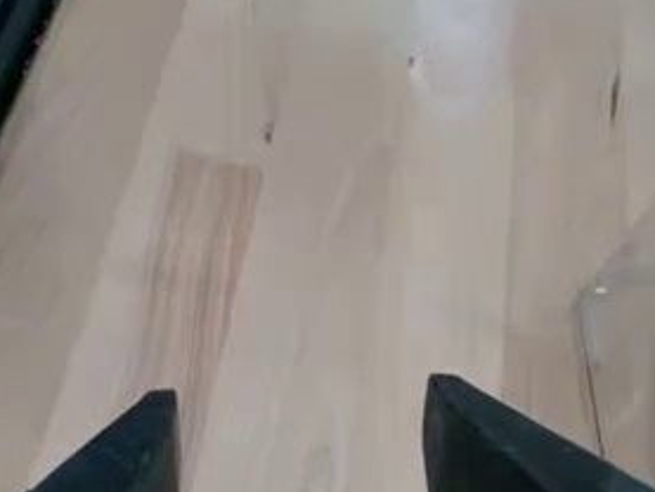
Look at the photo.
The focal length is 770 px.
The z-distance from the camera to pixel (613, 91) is 34.8 cm.
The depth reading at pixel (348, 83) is 31.7 cm.
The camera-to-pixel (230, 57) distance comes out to 31.0 cm.
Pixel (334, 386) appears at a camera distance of 24.8 cm.
